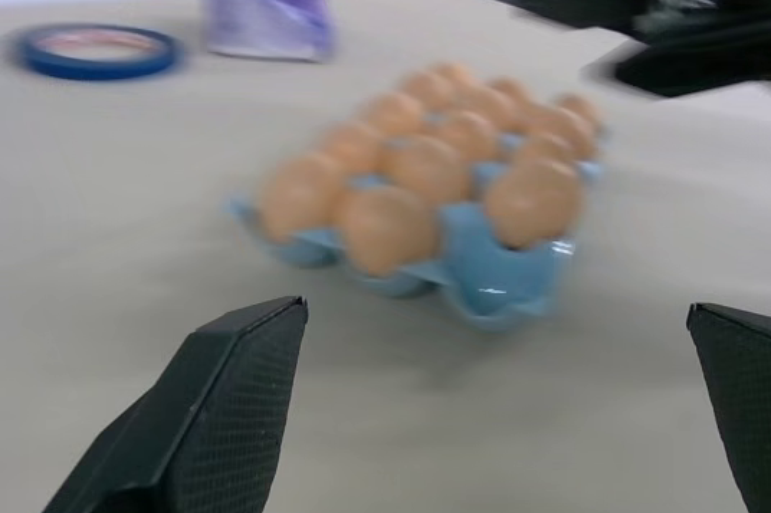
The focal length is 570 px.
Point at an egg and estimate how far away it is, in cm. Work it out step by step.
Location: (389, 227)
Endpoints: (342, 240), (436, 219)
Size in the image = sqrt((436 - 342)^2 + (240 - 219)^2) = 96 px
Actual size ≈ 4.2 cm
Depth = focal length * actual size / size in the image = 570 * 4.2 / 96 = 24.9 cm
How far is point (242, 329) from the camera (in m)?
0.078
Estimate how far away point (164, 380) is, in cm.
6.8
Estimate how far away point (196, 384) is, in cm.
6.6
